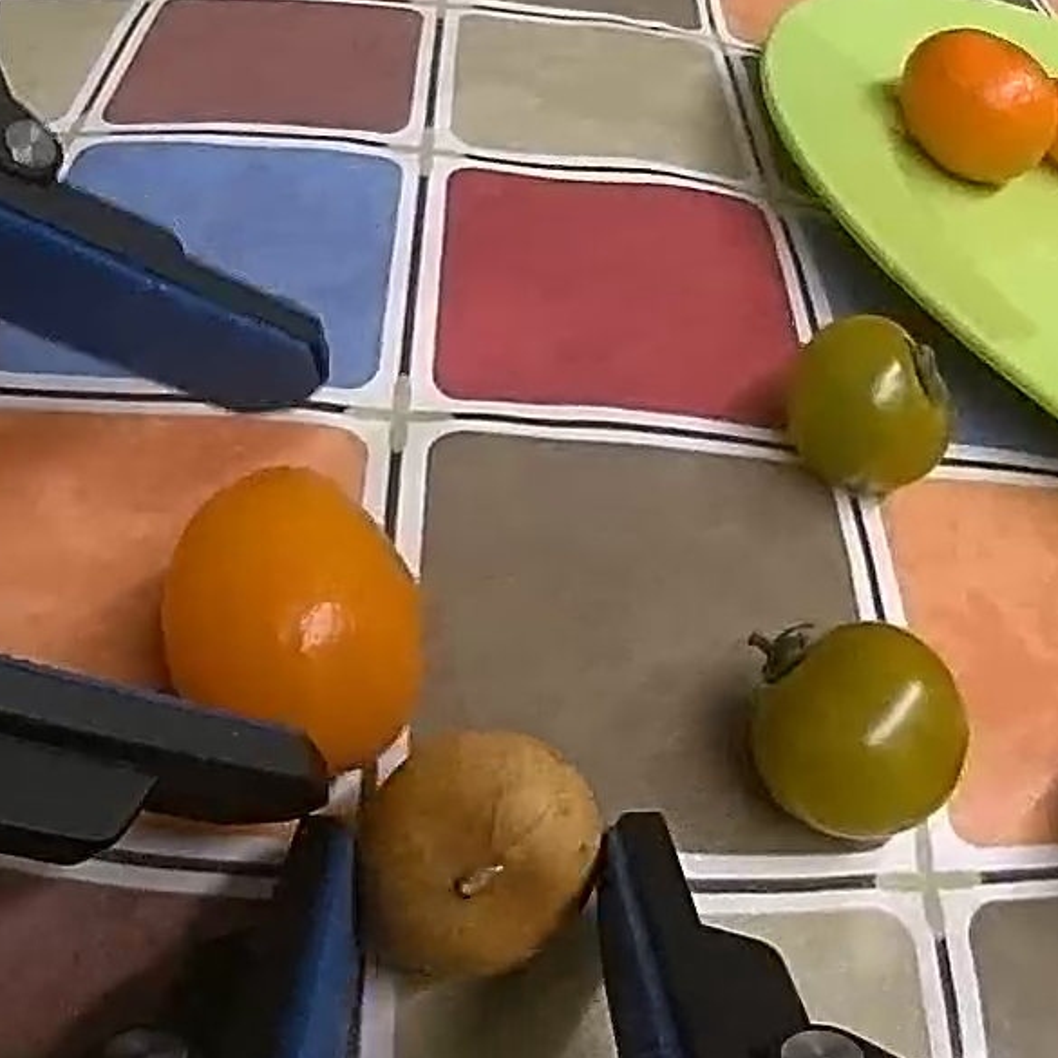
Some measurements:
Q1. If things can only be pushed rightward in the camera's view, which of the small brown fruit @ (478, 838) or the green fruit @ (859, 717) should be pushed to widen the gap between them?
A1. The green fruit

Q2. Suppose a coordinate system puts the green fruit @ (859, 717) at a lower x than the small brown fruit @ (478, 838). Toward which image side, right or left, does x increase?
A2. Left

